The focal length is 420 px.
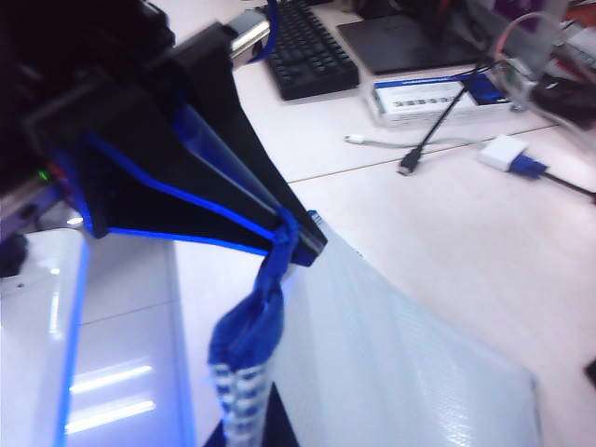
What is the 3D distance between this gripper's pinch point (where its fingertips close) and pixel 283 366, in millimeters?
289

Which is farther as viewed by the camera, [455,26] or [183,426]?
[455,26]

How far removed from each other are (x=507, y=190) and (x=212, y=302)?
1.226 ft

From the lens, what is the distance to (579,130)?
601mm

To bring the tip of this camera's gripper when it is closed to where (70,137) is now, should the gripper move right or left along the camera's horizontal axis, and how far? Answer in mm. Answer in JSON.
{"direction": "left", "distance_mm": 53}

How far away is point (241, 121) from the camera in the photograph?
152 millimetres

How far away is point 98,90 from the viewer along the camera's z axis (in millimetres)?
119

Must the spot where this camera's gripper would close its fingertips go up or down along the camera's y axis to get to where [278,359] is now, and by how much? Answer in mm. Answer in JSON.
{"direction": "down", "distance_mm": 85}

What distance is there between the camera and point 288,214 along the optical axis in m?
0.144

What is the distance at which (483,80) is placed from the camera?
26.47 inches

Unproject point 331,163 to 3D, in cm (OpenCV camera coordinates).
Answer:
(3.9, -8.0, 57.2)

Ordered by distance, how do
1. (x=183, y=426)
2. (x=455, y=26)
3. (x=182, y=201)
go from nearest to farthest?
(x=182, y=201)
(x=183, y=426)
(x=455, y=26)

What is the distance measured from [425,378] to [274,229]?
0.898 ft

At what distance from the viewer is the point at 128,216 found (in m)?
0.162

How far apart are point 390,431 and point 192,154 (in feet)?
0.932

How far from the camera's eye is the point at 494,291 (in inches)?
16.44

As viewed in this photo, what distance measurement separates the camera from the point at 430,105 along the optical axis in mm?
625

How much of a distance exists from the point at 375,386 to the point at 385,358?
2.7 cm

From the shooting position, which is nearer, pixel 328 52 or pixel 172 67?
pixel 172 67

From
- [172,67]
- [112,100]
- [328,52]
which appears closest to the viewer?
[112,100]

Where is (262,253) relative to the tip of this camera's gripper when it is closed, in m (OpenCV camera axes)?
(-0.006, -0.026, 0.058)

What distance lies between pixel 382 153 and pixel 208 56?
1.519ft

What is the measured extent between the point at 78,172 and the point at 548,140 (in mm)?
625

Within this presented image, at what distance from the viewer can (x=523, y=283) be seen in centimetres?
42.4

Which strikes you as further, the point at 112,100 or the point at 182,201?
the point at 182,201

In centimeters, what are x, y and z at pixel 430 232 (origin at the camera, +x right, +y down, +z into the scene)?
(14.3, 1.1, 47.7)

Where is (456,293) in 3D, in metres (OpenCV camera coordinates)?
(0.151, 0.070, 0.417)
